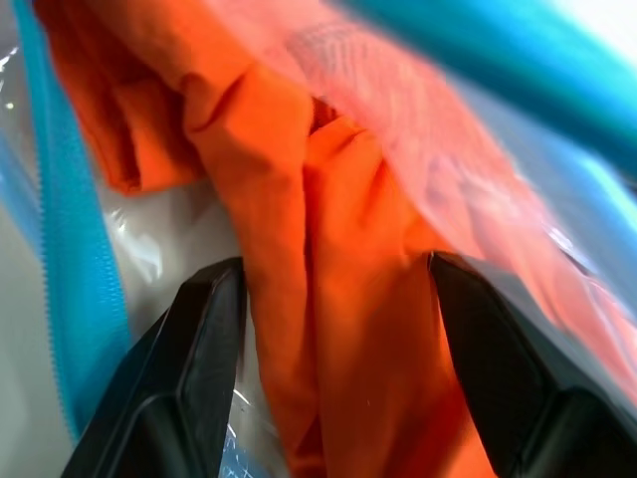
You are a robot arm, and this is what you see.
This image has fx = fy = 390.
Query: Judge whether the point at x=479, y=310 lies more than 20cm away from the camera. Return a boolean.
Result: False
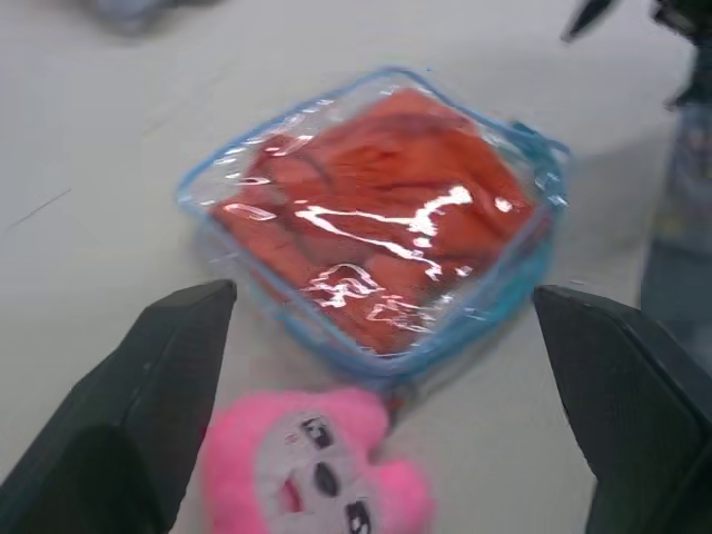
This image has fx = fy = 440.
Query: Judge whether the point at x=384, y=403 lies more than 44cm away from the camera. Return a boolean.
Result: False
